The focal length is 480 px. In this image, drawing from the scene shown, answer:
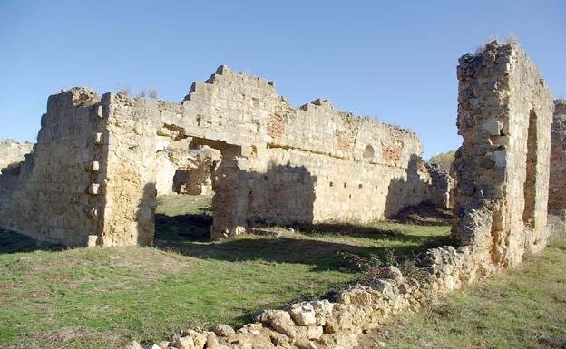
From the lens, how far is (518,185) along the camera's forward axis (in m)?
10.1

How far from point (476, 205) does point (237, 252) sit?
507 centimetres

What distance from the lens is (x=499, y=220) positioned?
9.18 m

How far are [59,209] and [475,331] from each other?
30.9 feet

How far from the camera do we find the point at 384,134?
18.3 m

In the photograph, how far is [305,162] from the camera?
14.7 m

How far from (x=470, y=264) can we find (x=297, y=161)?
7304 millimetres

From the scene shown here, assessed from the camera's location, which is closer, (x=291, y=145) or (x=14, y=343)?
(x=14, y=343)

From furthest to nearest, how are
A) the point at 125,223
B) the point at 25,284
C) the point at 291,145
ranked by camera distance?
the point at 291,145 > the point at 125,223 > the point at 25,284

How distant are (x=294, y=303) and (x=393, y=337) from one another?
1168 millimetres

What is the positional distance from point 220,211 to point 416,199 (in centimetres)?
1061

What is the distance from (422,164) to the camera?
21453mm

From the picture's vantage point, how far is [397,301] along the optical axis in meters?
6.02

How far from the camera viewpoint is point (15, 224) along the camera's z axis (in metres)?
13.3

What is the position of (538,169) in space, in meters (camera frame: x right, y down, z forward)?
(6.50, -0.12, 12.20)

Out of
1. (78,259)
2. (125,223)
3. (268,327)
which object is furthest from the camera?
(125,223)

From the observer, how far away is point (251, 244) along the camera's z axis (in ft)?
37.7

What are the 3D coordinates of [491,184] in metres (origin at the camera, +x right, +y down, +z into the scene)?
(4.09, 0.20, 9.40)

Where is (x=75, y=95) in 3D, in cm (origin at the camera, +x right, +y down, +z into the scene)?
(-482, -184, 1118)

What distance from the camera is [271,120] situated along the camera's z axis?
45.2ft

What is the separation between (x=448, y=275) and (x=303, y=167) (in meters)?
7.94

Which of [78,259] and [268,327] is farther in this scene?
[78,259]

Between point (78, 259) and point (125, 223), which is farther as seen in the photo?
point (125, 223)
